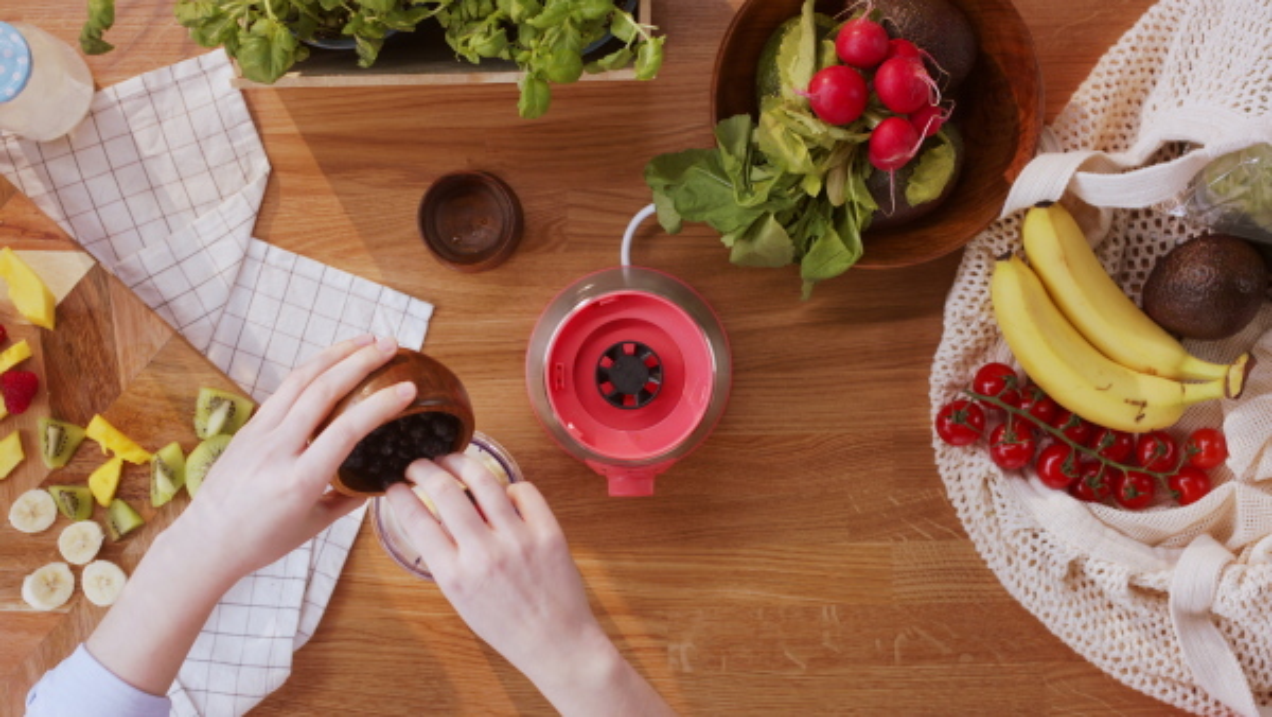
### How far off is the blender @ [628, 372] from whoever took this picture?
89.6 centimetres.

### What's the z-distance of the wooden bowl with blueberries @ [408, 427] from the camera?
77.1 centimetres.

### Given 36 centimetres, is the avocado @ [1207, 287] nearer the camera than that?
No.

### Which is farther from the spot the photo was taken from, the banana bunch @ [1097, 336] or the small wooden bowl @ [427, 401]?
The banana bunch.

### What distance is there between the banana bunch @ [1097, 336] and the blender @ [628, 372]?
32.8 centimetres.

